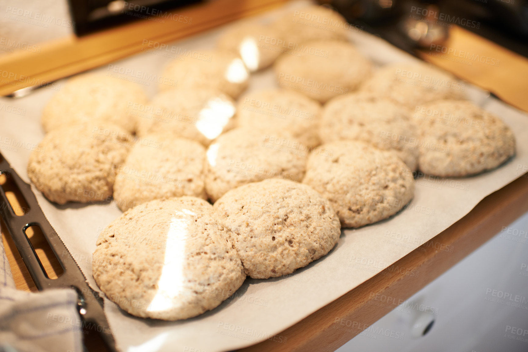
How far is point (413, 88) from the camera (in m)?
0.613
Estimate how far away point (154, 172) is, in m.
0.527
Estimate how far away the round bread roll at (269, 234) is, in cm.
48.8
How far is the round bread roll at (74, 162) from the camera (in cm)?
53.1
